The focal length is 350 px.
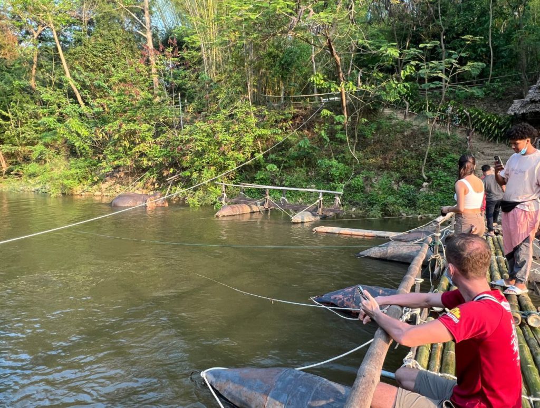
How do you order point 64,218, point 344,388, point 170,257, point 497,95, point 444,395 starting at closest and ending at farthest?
point 444,395 → point 344,388 → point 170,257 → point 64,218 → point 497,95

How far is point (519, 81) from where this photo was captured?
15250 millimetres

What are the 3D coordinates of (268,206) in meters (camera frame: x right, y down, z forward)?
(-0.07, 0.09, 12.66)

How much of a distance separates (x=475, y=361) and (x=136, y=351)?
345cm

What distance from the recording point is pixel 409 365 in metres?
2.48

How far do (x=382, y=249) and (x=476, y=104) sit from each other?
40.4ft

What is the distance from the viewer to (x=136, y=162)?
17062mm

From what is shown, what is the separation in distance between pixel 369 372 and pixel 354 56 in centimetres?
1681

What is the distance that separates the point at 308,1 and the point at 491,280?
10876mm

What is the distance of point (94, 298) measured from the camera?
17.4 feet

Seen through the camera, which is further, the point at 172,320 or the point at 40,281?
the point at 40,281

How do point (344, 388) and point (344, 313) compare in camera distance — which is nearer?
point (344, 388)

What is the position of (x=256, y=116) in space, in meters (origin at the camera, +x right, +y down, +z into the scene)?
(-0.62, -4.03, 16.02)

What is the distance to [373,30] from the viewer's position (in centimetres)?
1653

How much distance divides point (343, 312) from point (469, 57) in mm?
16661

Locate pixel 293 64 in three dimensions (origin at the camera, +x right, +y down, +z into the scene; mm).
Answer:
(1098, -6384, 15969)

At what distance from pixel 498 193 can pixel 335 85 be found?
7.74 m

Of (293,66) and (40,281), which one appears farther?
(293,66)

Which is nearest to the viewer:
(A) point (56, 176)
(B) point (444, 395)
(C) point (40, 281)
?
(B) point (444, 395)

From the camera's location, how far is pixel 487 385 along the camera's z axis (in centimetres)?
170

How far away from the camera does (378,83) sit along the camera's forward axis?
14.7 metres

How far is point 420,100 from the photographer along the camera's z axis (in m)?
15.6

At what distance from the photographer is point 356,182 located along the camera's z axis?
13.3m
